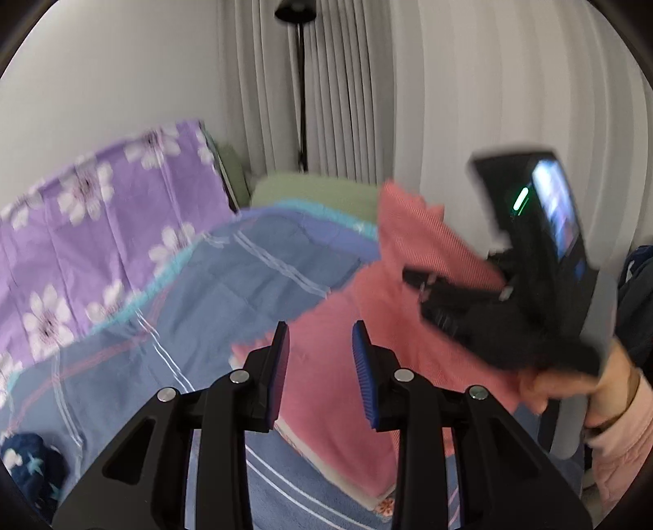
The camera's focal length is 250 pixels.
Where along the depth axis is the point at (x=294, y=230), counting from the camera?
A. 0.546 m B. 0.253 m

A

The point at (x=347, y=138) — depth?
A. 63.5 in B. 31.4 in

B

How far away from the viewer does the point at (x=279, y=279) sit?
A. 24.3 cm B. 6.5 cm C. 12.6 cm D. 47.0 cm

D

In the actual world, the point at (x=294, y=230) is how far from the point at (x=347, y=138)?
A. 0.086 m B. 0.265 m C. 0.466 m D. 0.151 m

C

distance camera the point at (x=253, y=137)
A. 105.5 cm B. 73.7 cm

A

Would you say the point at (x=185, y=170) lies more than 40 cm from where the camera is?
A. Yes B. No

A

